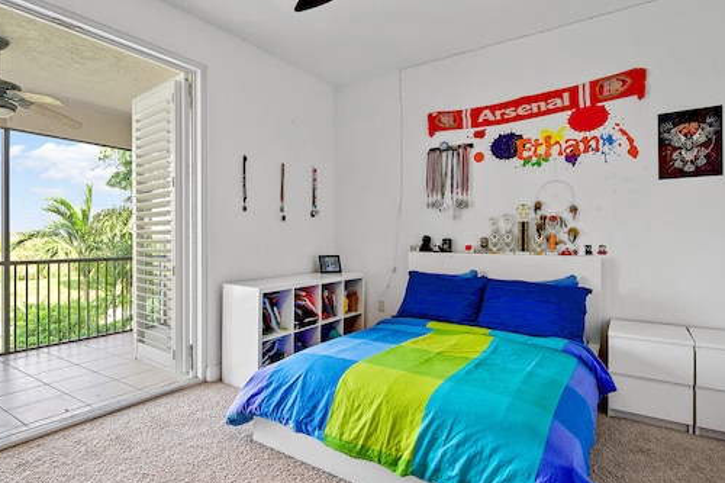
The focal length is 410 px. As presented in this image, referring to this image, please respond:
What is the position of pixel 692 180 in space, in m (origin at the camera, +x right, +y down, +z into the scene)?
(2.12, -0.40, 2.88)

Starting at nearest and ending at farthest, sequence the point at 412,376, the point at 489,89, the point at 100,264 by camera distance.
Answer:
the point at 412,376
the point at 489,89
the point at 100,264

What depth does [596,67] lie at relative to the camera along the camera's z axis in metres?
3.16

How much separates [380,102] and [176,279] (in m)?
2.56

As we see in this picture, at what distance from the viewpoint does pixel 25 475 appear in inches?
70.7

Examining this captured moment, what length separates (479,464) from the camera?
150 cm

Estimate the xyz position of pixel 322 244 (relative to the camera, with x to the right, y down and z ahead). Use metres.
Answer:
(-0.43, 0.03, 4.23)

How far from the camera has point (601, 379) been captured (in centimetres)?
240

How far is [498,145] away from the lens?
3.49m

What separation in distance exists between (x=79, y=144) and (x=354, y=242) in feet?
12.3

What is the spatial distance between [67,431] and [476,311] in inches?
107

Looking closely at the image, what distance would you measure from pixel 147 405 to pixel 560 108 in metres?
3.64

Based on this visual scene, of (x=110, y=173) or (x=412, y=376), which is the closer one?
(x=412, y=376)

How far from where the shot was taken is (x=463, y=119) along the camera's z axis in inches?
144

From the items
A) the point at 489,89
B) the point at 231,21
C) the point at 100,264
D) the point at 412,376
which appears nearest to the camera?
the point at 412,376

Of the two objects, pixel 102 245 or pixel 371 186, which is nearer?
pixel 371 186

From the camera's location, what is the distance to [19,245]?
13.6 ft

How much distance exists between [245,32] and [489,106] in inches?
81.7

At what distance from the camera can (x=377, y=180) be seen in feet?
13.5

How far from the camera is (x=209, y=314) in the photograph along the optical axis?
302cm

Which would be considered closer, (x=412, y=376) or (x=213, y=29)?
(x=412, y=376)

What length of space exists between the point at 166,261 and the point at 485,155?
9.08 ft

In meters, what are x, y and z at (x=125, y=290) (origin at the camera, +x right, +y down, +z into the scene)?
(-2.99, 0.62, 4.91)
